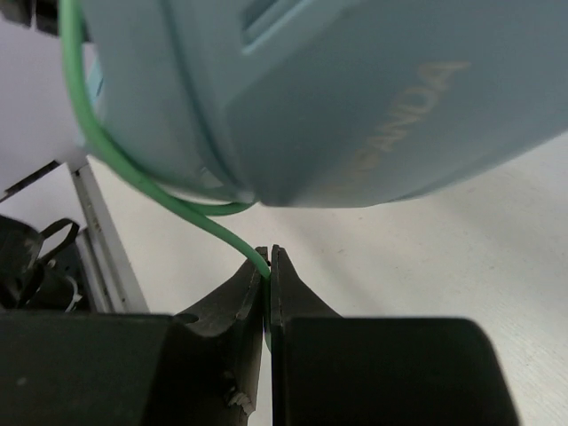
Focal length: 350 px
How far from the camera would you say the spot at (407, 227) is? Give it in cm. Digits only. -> 35.8
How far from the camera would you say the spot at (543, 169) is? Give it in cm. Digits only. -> 35.3
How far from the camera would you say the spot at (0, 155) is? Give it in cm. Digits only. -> 55.9
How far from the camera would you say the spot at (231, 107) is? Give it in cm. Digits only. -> 6.4
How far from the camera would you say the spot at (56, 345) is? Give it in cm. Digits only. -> 3.2
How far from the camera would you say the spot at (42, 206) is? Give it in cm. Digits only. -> 54.9
